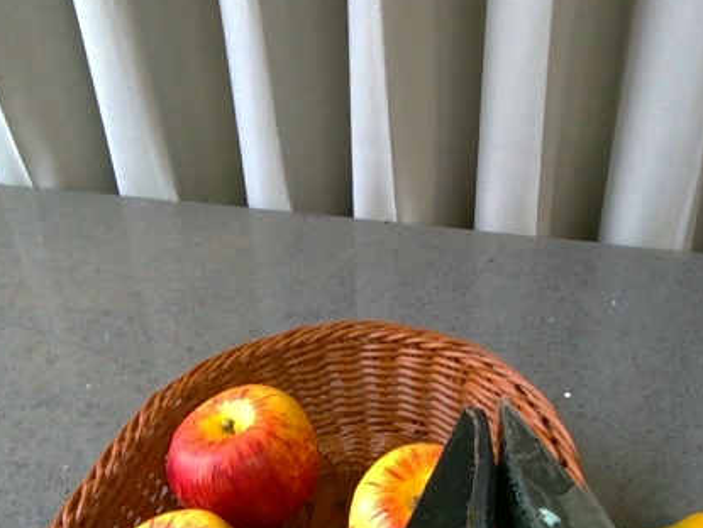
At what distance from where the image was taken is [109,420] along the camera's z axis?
18.45 inches

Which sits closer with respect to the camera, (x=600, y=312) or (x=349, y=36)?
(x=600, y=312)

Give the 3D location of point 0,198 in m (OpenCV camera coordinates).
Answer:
(-0.403, -0.075, 0.826)

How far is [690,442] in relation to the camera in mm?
419

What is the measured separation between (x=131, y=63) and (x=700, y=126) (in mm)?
538

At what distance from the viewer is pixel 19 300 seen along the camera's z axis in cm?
61.6

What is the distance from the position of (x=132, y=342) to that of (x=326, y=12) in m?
0.349

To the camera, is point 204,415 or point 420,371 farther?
point 420,371

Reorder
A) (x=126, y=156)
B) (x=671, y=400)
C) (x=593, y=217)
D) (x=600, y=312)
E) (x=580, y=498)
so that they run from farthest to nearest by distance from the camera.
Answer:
(x=126, y=156), (x=593, y=217), (x=600, y=312), (x=671, y=400), (x=580, y=498)

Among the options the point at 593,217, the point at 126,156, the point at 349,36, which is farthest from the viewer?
the point at 126,156

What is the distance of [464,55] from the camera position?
24.58 inches

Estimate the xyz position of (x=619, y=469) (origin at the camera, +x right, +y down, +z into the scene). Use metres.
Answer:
(0.167, 0.129, 0.403)

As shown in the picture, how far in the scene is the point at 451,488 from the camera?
0.077 meters

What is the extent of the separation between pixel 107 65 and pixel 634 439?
0.596 m

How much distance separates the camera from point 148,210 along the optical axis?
2.540 feet

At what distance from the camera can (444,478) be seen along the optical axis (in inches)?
3.10

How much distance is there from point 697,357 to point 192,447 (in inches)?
14.90

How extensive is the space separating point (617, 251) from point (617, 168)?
8.1cm

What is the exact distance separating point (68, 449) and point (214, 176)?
1.335 ft

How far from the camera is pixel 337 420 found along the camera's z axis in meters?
0.424

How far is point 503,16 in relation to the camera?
1.865 ft

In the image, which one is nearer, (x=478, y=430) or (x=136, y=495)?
(x=478, y=430)

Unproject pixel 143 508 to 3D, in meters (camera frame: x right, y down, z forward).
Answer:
(-0.104, 0.123, 0.347)
